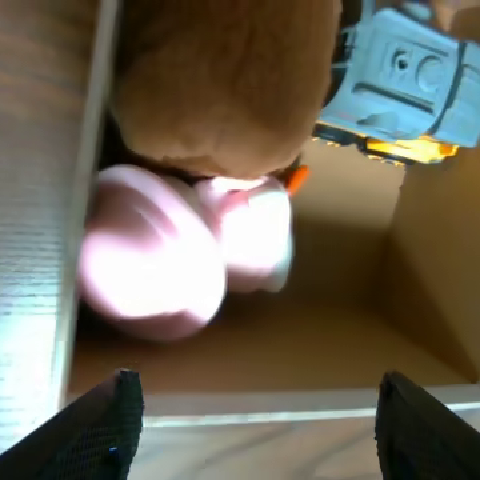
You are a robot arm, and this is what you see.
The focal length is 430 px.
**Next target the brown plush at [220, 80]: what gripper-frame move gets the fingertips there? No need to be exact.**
The arm brings its fingertips to the brown plush at [220, 80] by translating the gripper 1 cm left, 6 cm up and 7 cm forward.

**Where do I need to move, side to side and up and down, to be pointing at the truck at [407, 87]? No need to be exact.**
To center the truck at [407, 87] on the tool axis, the gripper moves 6 cm right and 5 cm up.

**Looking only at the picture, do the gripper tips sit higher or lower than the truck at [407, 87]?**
In the picture, the gripper tips appear lower than the truck at [407, 87].

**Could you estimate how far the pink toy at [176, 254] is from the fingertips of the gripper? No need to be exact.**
Distance from the fingertips to the pink toy at [176, 254]: 6 cm.

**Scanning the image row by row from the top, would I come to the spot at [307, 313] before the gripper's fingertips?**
Yes.

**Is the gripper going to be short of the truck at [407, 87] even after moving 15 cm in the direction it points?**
no

